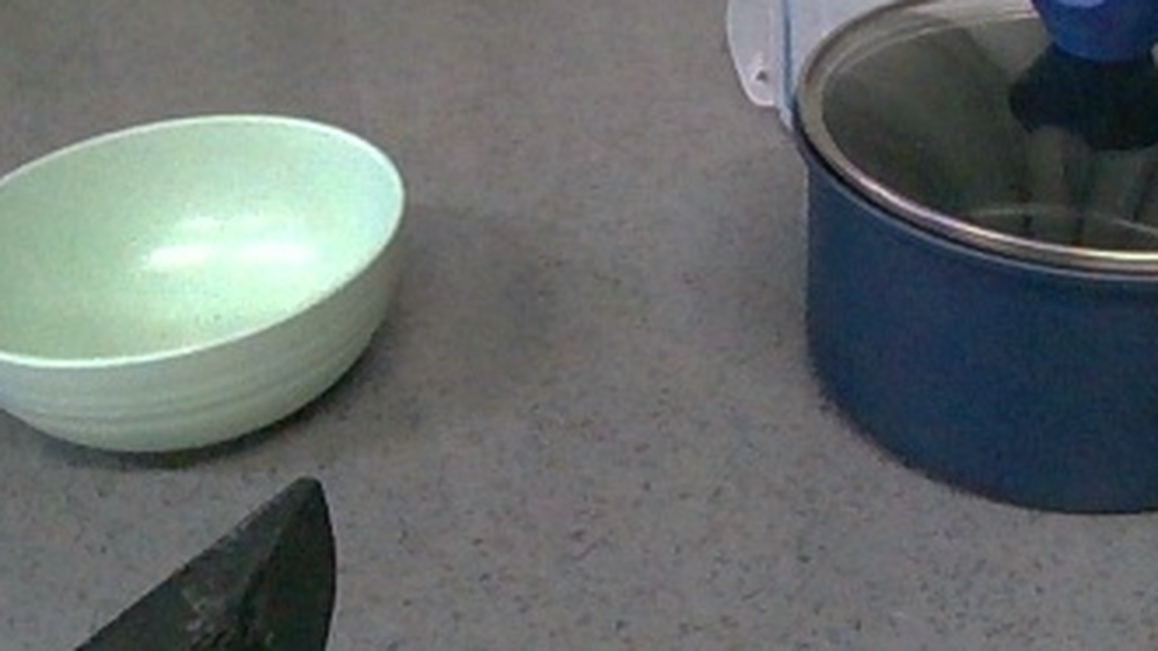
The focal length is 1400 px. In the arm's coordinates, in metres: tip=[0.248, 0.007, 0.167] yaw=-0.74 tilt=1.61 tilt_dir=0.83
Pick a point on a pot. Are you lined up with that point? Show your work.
Pot: pixel (984, 320)
Going straight down, the gripper lands: below the picture
Offset right in the picture ≈ 0.045 m
Offset up in the picture ≈ 0.222 m
Picture right, in the arm's axes = (cos(yaw), sin(yaw)) = (cos(-0.74), sin(-0.74)) = (0.738, -0.674)
Picture up, in the arm's axes = (-sin(yaw), cos(yaw)) = (0.674, 0.738)
Move = offset right * picture right + offset up * picture up = 0.045 * (0.738, -0.674) + 0.222 * (0.674, 0.738) = (0.183, 0.134) m
Target = tip + move = (0.248, 0.007) + (0.183, 0.134) = (0.431, 0.141) m
Length of the move = sqrt(0.183^2 + 0.134^2) = 0.227 m
Lined up (within 0.02 m)? 0.227 >= 0.02, so no
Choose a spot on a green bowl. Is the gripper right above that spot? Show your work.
Green bowl: pixel (159, 285)
Going straight down, the gripper lands: below the picture
Offset right in the picture ≈ -0.212 m
Offset up in the picture ≈ 0.315 m
Picture right, in the arm's axes = (cos(yaw), sin(yaw)) = (cos(-0.74), sin(-0.74)) = (0.738, -0.674)
Picture up, in the arm's axes = (-sin(yaw), cos(yaw)) = (0.674, 0.738)
Move = offset right * picture right + offset up * picture up = -0.212 * (0.738, -0.674) + 0.315 * (0.674, 0.738) = (0.056, 0.375) m
Target = tip + move = (0.248, 0.007) + (0.056, 0.375) = (0.304, 0.382) m
Length of the move = sqrt(0.056^2 + 0.375^2) = 0.379 m
Lined up (within 0.02 m)? 0.379 >= 0.02, so no
